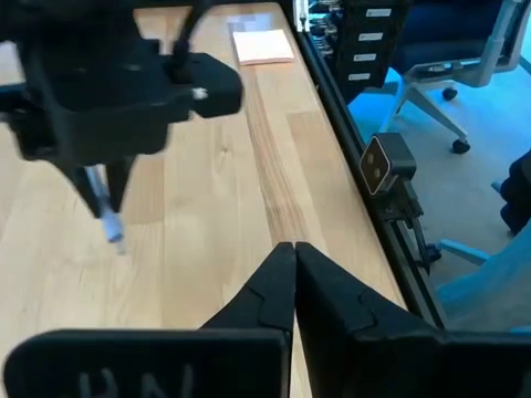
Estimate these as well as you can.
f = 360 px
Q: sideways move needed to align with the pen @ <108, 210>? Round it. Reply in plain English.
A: Looks like 4 inches to the left.
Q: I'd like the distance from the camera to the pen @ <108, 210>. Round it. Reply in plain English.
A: It's roughly 10 inches from the lens.
